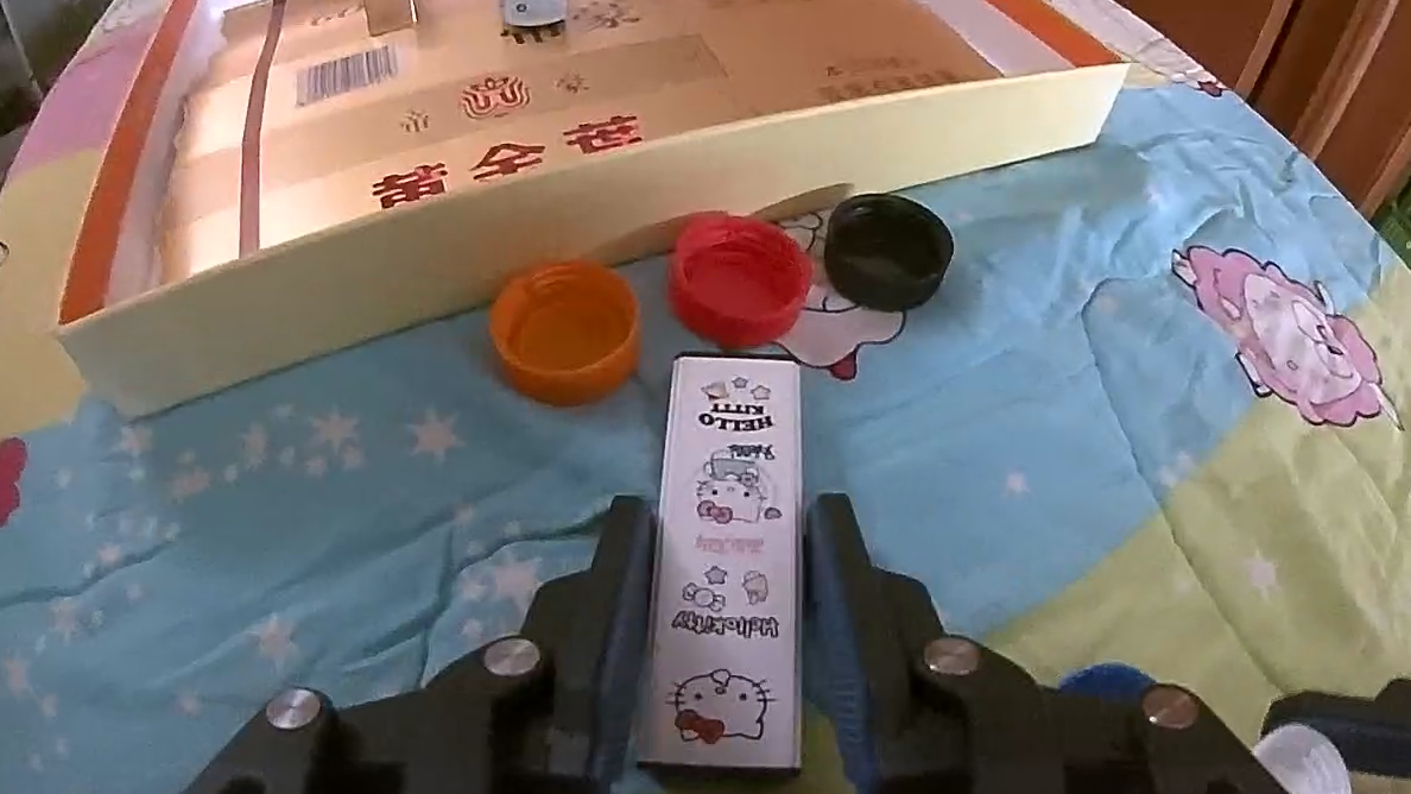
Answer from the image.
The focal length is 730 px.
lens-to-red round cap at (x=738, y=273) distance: 160 mm
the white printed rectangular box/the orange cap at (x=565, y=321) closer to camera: the white printed rectangular box
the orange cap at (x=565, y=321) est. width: 30 mm
